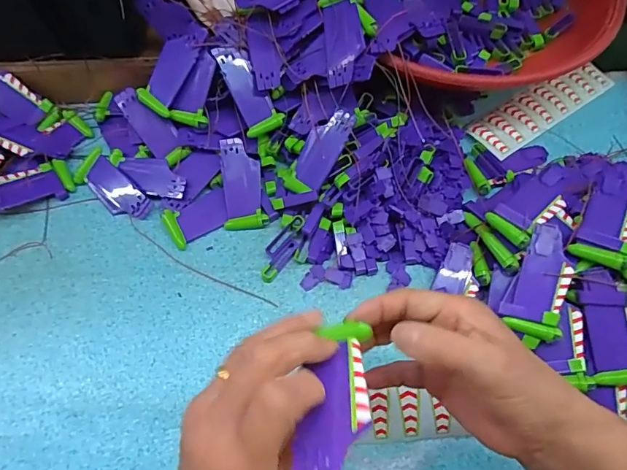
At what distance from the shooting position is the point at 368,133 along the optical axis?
0.420 meters

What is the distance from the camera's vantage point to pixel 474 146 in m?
0.455

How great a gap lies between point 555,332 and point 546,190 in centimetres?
12.7

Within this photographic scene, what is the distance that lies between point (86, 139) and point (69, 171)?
43mm

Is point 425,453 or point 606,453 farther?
point 425,453

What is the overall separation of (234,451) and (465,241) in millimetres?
298

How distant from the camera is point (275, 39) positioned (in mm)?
418

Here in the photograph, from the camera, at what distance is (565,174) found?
396mm

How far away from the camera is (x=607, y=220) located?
363 mm

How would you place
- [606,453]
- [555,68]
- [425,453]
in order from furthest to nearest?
[555,68] > [425,453] > [606,453]

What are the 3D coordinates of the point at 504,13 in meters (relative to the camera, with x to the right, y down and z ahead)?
(0.199, -0.231, 0.459)

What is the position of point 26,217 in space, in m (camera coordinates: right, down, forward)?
(-0.284, -0.017, 0.437)

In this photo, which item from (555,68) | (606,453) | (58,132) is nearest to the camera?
(606,453)

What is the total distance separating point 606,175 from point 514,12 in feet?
0.666

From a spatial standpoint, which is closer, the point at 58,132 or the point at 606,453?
the point at 606,453

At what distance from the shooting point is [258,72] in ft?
1.391

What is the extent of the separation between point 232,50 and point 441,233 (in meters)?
0.264

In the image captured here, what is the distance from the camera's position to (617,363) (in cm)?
34.6

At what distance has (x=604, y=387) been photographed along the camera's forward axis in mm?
346

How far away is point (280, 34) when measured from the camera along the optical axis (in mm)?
416

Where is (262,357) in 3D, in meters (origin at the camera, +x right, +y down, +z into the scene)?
(-0.023, 0.056, 0.201)

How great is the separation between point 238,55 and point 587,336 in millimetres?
393

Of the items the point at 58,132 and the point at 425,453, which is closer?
the point at 425,453
